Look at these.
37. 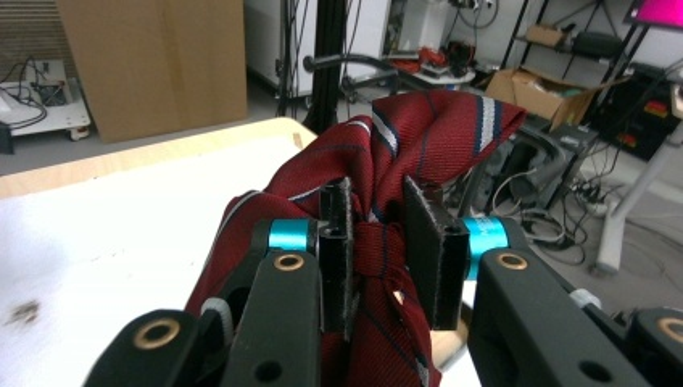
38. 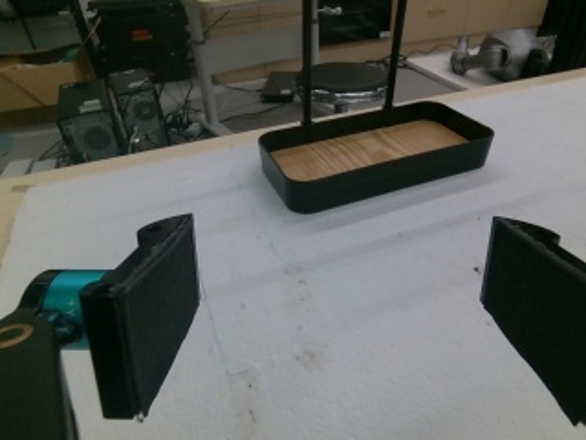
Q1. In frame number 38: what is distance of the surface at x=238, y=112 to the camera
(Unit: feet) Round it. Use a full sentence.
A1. Looking through the camera, the surface at x=238, y=112 is about 7 ft away.

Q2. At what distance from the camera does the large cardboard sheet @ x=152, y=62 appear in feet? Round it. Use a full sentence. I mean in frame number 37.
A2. The image puts the large cardboard sheet @ x=152, y=62 at a depth of 5 ft.

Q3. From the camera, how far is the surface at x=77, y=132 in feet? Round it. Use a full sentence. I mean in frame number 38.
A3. The z-distance from the camera to the surface at x=77, y=132 is 4 ft.

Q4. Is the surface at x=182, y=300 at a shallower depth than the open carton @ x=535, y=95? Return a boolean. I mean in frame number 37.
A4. True

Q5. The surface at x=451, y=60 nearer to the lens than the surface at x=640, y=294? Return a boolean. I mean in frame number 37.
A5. False

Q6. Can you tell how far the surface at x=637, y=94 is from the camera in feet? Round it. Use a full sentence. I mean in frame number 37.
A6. The camera's distance to the surface at x=637, y=94 comes out to 7 ft.

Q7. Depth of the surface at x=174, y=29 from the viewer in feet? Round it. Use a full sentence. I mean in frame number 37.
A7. The range from the camera to the surface at x=174, y=29 is 5 ft.

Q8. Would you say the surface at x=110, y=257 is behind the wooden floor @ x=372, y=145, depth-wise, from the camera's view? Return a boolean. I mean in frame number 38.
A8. False

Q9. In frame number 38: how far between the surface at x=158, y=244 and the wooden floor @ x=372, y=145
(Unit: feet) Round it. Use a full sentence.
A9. The distance separating the surface at x=158, y=244 and the wooden floor @ x=372, y=145 is roughly 1 ft.

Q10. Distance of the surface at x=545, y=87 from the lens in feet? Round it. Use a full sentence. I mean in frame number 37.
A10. Measured from the camera, the surface at x=545, y=87 is 8 ft away.

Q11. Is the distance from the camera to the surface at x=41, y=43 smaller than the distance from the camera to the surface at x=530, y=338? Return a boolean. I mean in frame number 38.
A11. False

